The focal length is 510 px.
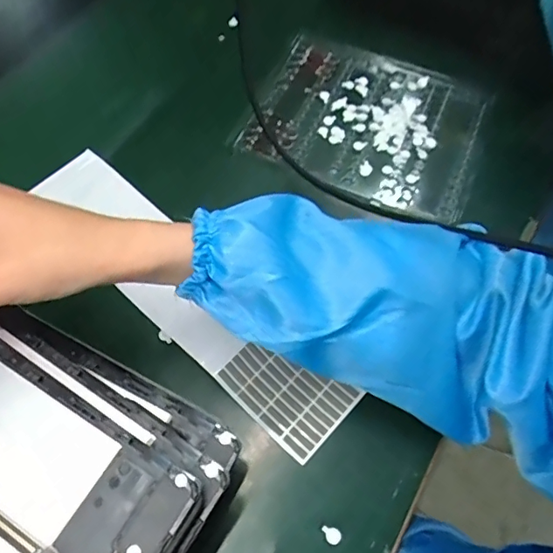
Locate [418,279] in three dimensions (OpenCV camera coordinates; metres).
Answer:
(0.079, 0.002, 0.284)

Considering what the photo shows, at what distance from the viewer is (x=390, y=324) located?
286mm

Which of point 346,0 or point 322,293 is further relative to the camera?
point 346,0

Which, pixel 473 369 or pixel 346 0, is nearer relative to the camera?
pixel 473 369

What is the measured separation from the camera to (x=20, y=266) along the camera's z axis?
0.25 m

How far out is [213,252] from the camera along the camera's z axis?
0.27 meters

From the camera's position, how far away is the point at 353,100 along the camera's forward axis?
48.6 cm

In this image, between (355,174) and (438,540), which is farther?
(438,540)

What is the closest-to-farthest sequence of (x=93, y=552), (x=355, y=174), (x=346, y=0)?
(x=93, y=552) < (x=355, y=174) < (x=346, y=0)

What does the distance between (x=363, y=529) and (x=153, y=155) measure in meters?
0.39

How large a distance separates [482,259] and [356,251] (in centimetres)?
8.2

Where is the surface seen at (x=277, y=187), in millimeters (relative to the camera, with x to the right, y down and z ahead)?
(1, -81, 464)

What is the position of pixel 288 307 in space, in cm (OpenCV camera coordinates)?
(0.6, 1.7, 26.8)

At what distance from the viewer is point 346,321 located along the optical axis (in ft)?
0.90

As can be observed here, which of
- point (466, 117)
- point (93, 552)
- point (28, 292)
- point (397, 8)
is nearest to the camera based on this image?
point (93, 552)

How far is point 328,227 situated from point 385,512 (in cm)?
18.6

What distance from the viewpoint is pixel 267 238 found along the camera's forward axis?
0.27 m

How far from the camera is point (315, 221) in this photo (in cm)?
30.1

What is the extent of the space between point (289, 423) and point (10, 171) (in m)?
0.36

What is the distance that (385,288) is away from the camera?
10.93 inches

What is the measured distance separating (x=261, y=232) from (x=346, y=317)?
0.07 metres

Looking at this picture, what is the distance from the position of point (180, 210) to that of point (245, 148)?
0.371 feet

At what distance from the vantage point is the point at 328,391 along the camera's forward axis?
0.36 meters
